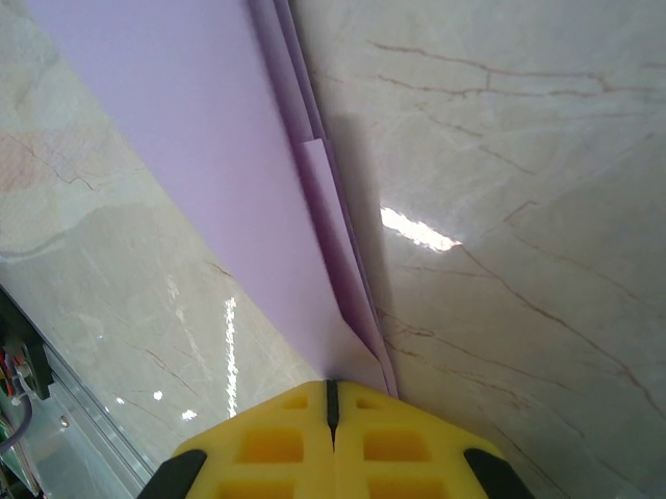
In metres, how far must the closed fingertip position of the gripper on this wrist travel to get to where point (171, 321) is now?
0.073

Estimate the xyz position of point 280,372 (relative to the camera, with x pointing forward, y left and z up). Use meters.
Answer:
(0.107, 0.012, -0.032)

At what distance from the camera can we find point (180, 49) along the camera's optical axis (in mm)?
87

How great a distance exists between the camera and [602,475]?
6.1 cm

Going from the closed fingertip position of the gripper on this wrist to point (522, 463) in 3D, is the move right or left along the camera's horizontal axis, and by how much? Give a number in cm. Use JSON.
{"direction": "right", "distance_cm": 3.2}

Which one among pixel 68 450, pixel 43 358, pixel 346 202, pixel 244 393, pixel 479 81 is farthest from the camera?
pixel 68 450

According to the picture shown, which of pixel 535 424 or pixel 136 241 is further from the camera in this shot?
pixel 136 241

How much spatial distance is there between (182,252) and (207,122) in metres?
0.043

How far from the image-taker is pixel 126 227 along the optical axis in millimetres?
136

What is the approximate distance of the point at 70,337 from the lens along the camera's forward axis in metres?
0.235

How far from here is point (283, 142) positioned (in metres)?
0.076

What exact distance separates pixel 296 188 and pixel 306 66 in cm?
2.2

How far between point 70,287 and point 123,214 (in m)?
0.095

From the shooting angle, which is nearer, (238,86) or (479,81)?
(479,81)

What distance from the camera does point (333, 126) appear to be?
0.070 m

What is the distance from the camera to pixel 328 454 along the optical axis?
62mm

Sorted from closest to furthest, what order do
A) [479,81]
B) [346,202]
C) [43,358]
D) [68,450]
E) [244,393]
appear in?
[479,81] → [346,202] → [244,393] → [43,358] → [68,450]

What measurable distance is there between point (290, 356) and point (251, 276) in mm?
23

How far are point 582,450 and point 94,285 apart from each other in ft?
0.600

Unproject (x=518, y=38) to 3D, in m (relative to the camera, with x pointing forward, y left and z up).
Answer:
(0.049, -0.023, 0.025)

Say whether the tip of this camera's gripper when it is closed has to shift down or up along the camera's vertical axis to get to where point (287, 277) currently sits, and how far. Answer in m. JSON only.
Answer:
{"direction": "up", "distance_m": 0.029}

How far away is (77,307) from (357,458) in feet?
0.640

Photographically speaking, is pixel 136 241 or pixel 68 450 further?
pixel 68 450

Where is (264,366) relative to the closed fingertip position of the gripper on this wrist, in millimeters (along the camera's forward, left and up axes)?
(18, 19, 4)

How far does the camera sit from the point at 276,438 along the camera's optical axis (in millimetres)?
71

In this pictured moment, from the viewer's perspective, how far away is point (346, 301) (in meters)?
0.081

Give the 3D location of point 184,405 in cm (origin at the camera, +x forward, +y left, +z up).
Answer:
(15.8, 5.6, -6.0)
